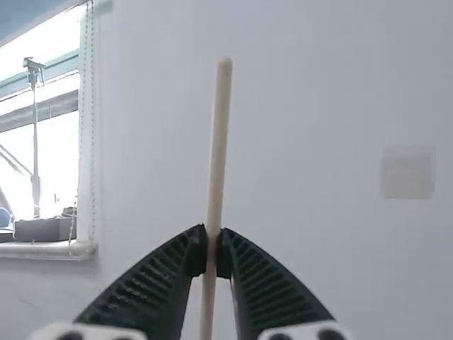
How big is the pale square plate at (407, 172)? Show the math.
Physical size ≈ 6.5 cm
Edge pixels: (408, 146), (408, 198)
Size in pixels = 198 - 146 = 52 px
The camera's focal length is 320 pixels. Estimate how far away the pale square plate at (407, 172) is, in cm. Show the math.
Depth = focal length · physical size / size in pixels = 320 · 6.5 / 52 = 40.0 cm
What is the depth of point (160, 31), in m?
0.60
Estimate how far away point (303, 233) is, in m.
0.46
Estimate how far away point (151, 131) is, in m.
0.60
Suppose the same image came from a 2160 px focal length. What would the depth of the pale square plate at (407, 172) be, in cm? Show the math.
Depth = focal length · physical size / size in pixels = 2160 · 6.5 / 52 = 270.0 cm
